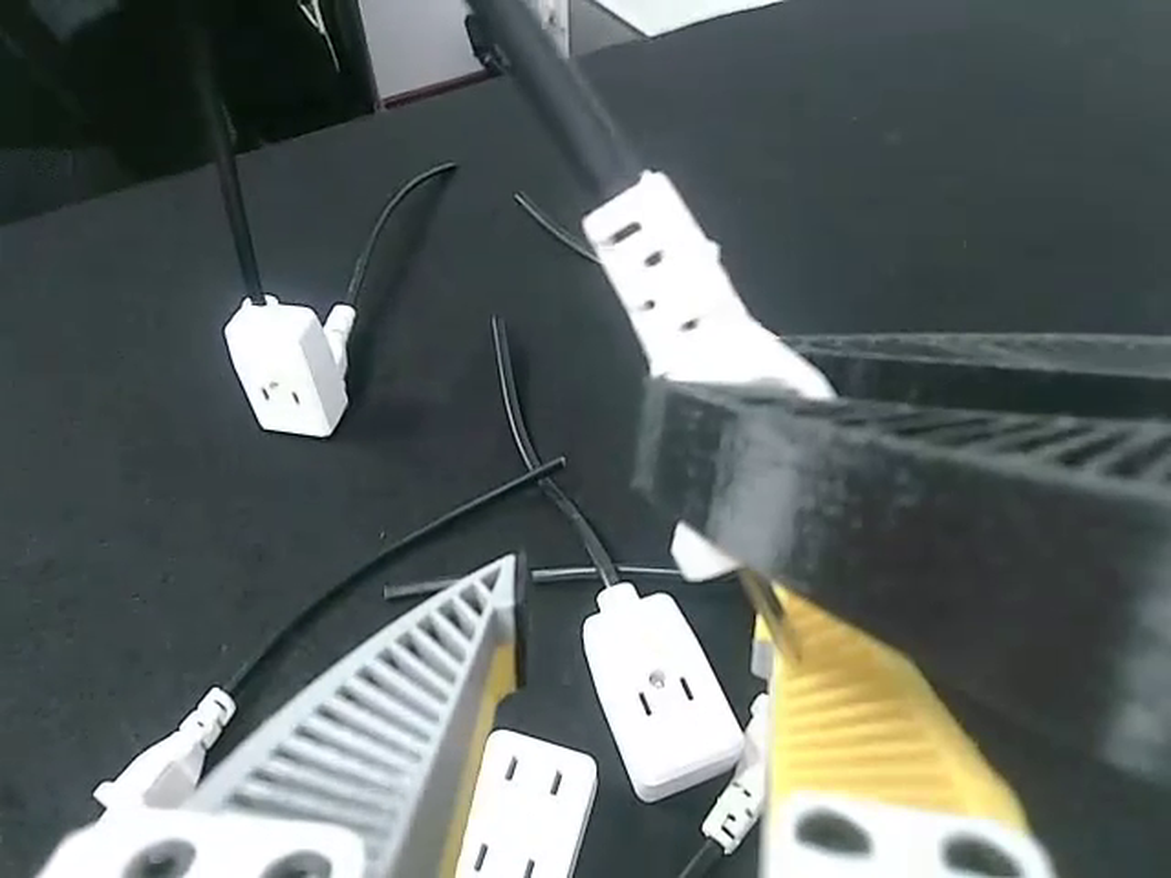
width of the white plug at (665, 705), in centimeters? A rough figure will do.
3 centimeters.
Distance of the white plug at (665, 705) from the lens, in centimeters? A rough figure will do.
23 centimeters.
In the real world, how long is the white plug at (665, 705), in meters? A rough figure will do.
0.06 meters.
